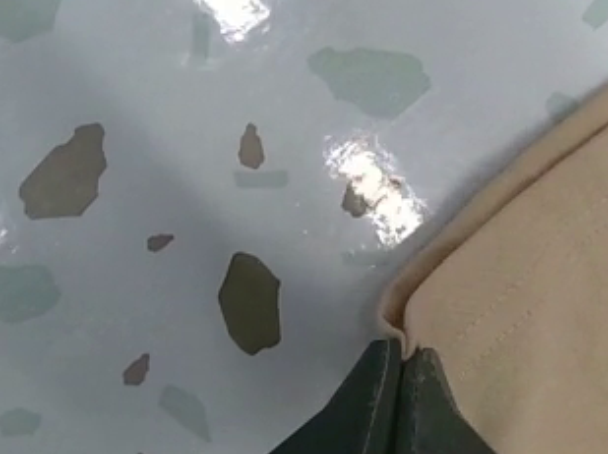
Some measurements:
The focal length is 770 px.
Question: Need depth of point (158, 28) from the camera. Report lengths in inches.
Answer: 6.0 in

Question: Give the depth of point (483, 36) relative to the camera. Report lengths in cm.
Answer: 16.0 cm

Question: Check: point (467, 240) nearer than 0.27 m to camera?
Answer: Yes

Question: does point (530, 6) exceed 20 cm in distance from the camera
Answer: No

